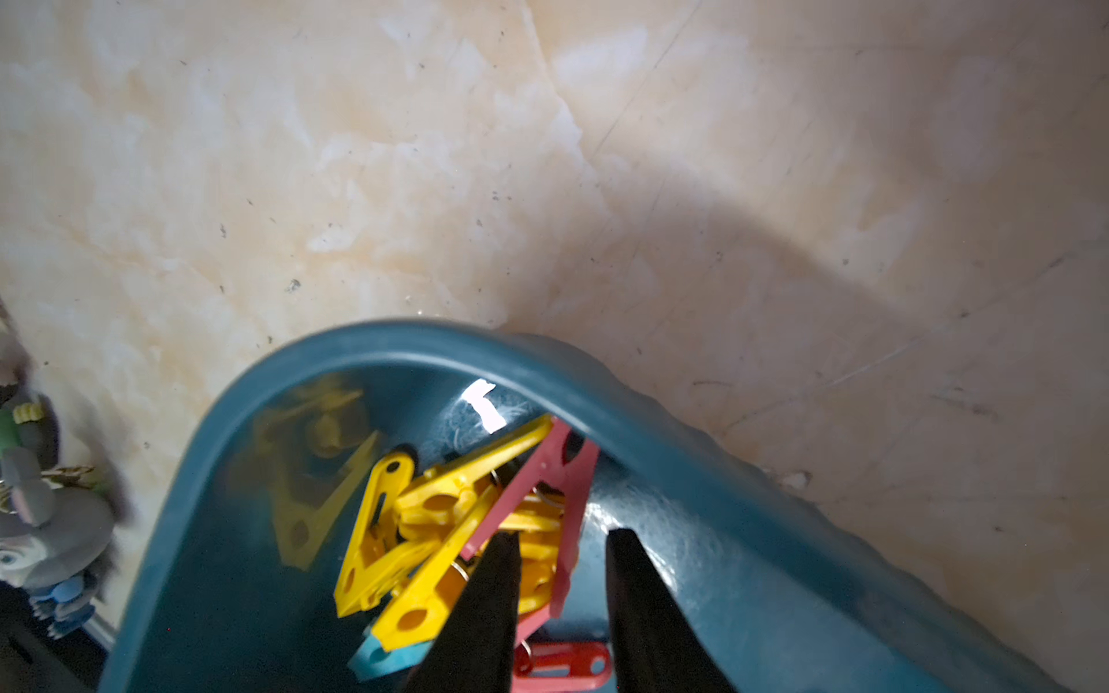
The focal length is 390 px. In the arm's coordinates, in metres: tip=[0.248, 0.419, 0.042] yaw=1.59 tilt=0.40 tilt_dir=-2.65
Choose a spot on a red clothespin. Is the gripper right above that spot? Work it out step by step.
Red clothespin: pixel (558, 473)
Where the gripper would land: (565, 540)
Error right in the image ~ -0.002 m
Error up in the image ~ 0.018 m
Image right, in the arm's axes = (cos(yaw), sin(yaw)) = (cos(1.59), sin(1.59)) = (-0.019, 1.000)
Image up, in the arm's axes = (-sin(yaw), cos(yaw)) = (-1.000, -0.019)
Move = error right * image right + error up * image up = -0.002 * (-0.019, 1.000) + 0.018 * (-1.000, -0.019) = (-0.018, -0.002) m
Target = tip + move = (0.248, 0.419) + (-0.018, -0.002) = (0.230, 0.417) m
Distance to move = sqrt((-0.018)**2 + (-0.002)**2) = 0.018 m
Lined up (within 0.02 m)? 0.018 < 0.02, so yes
